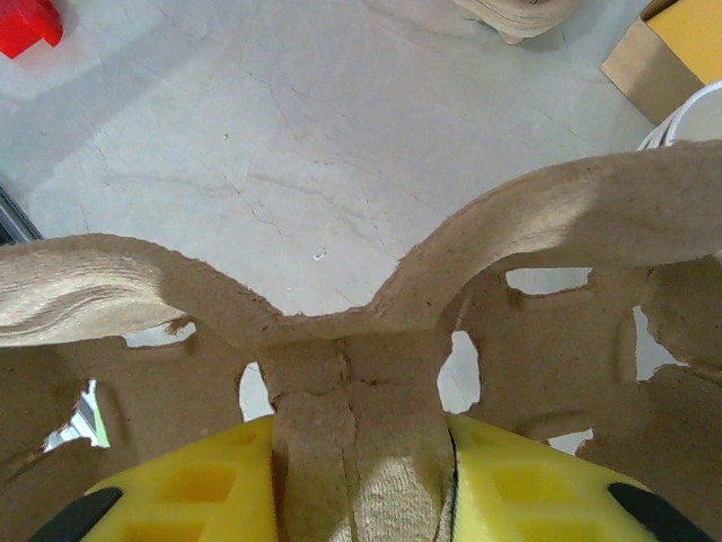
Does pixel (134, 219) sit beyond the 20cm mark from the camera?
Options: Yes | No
Yes
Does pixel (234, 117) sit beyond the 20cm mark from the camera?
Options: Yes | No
Yes
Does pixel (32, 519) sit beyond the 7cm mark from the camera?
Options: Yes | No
Yes
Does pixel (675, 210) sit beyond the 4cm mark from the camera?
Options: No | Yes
Yes
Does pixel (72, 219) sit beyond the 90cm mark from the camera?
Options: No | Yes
No
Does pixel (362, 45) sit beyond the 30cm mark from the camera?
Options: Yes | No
Yes
